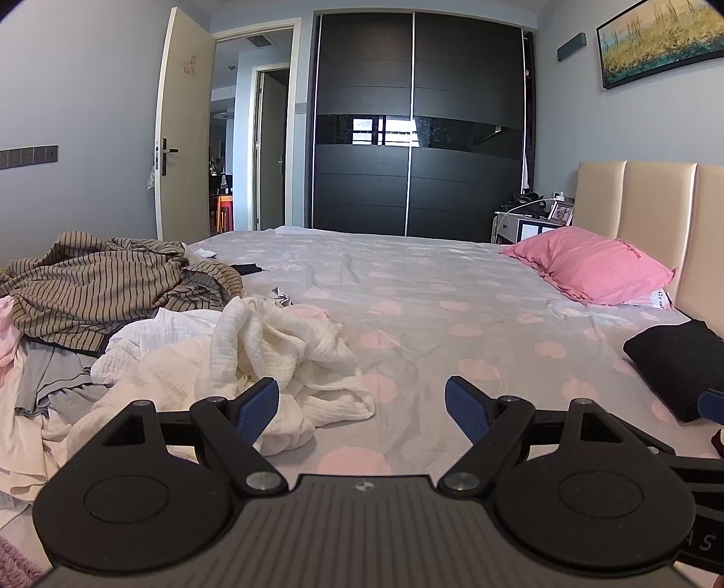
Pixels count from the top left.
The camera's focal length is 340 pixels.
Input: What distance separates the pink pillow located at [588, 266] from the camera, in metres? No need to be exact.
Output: I'd estimate 0.89 m.
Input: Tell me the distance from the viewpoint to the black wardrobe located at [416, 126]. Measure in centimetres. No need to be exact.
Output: 231 cm.
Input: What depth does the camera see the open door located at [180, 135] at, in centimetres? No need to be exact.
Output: Maybe 195 cm.
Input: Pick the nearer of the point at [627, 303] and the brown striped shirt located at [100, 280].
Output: That would be the brown striped shirt located at [100, 280].
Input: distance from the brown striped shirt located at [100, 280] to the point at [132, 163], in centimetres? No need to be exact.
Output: Estimated: 174 cm.
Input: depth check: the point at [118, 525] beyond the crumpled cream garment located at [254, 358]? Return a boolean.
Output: false
